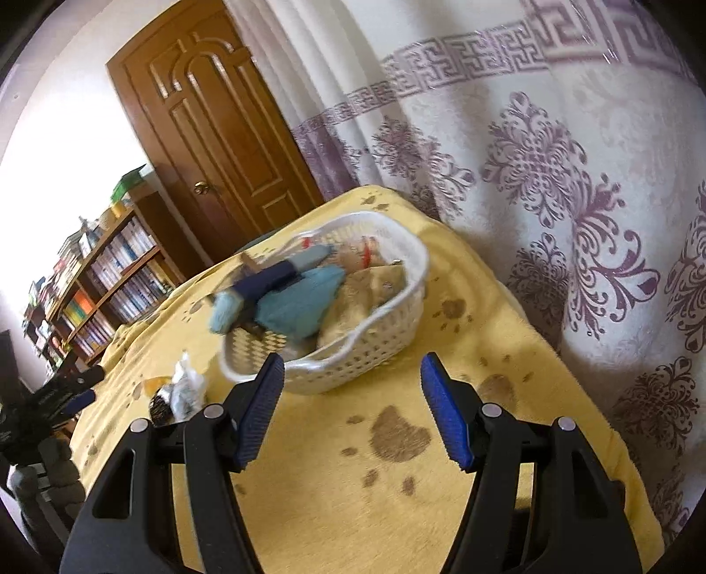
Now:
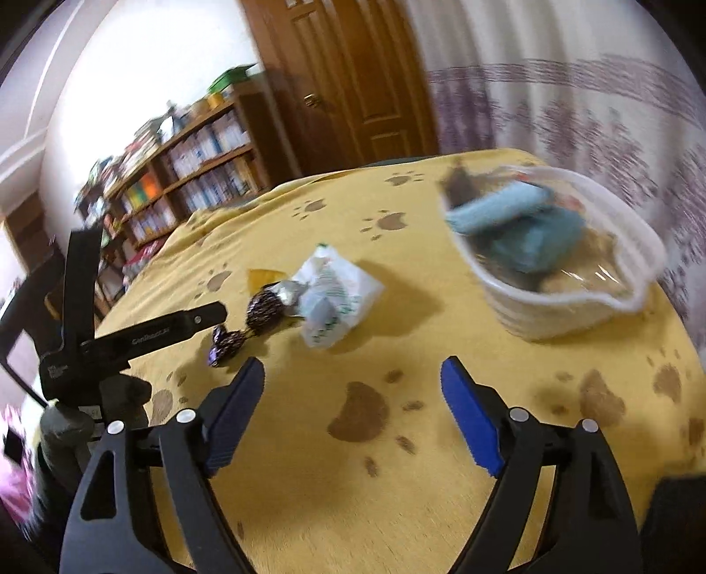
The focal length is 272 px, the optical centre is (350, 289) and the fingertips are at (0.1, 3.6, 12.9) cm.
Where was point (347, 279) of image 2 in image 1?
[190, 378]
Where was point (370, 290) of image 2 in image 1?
[200, 383]
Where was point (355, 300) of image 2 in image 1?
[194, 393]
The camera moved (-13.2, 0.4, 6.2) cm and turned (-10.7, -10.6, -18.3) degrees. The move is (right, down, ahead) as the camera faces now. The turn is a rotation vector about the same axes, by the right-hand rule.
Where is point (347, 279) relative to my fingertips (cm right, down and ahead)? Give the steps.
Match in image 1: (190, 378)
Lens distortion: too large to triangulate
Depth ≈ 21.4 cm
Right of the camera = (x - centre x) · depth / focal length = (347 - 350) · 21.4 / 272 = -0.2 cm
Down from the camera = (y - centre y) · depth / focal length = (279 - 289) · 21.4 / 272 = -0.8 cm
Offset = (right, down, depth) - fingertips = (-0.2, -0.8, 21.4) - (0.1, 3.6, 12.9) = (-0.3, -4.4, 8.5) cm
If I closed now, would that point be between the fingertips? no
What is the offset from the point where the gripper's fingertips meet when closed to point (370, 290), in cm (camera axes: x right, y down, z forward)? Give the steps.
Match in image 1: (200, 383)
Lens distortion: too large to triangulate
Depth ≈ 19.7 cm
Right of the camera = (x - centre x) · depth / focal length = (370 - 350) · 19.7 / 272 = 1.4 cm
Down from the camera = (y - centre y) · depth / focal length = (290 - 289) · 19.7 / 272 = 0.1 cm
Offset = (right, down, depth) - fingertips = (1.4, 0.1, 19.7) - (0.1, 3.6, 12.9) = (1.3, -3.5, 6.8) cm
If I closed now, would that point be between the fingertips? no
